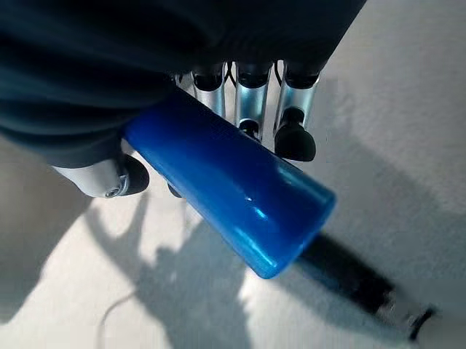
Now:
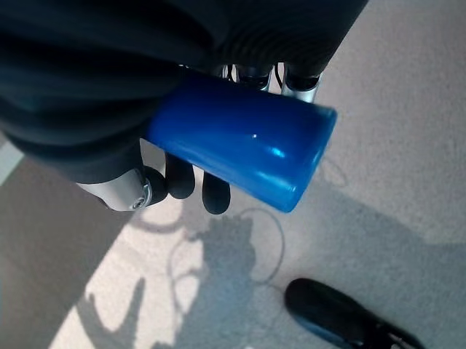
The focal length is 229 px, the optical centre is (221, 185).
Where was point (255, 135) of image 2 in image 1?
moved
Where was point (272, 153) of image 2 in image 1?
moved
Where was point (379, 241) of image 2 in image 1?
[391, 206]
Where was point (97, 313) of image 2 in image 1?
[102, 226]
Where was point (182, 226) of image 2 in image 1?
hidden
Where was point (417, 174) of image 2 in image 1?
[447, 148]
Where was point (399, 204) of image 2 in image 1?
[421, 174]
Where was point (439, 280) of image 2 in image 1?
[440, 252]
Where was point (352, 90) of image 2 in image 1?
[403, 47]
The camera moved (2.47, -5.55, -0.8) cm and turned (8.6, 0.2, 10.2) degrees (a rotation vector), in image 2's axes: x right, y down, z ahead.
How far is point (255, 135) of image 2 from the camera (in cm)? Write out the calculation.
Match in image 1: it moved, so can't triangulate
Depth by eye: about 7.2 cm
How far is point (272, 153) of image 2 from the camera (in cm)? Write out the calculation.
Match in image 1: it moved, so can't triangulate
Depth by eye: about 7.0 cm
